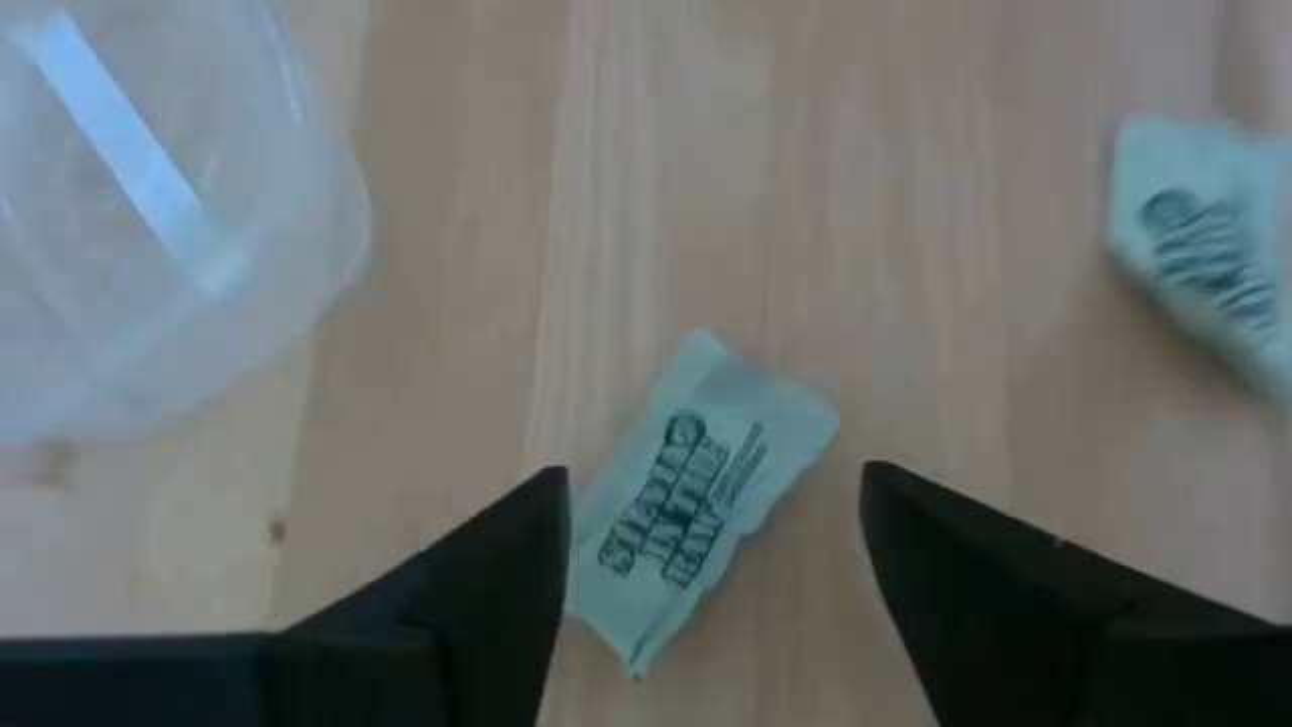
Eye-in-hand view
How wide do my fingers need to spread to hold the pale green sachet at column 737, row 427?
Around 1.1 in, I'd say.
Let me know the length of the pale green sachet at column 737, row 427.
2.3 in, roughly.
